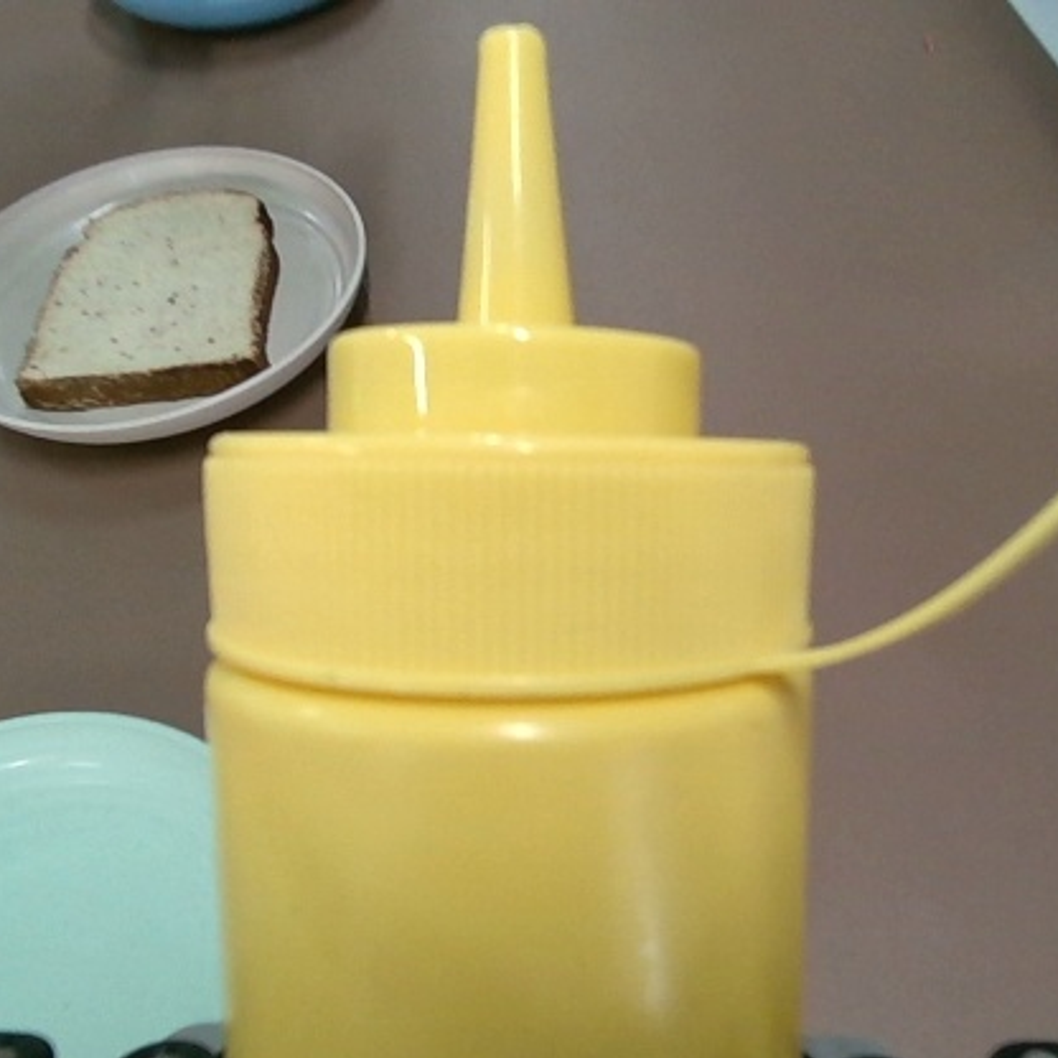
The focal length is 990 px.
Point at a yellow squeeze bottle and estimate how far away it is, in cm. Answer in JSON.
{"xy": [509, 751], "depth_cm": 7.8}
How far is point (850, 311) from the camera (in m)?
0.448
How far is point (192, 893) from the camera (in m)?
0.300
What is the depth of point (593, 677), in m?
0.079
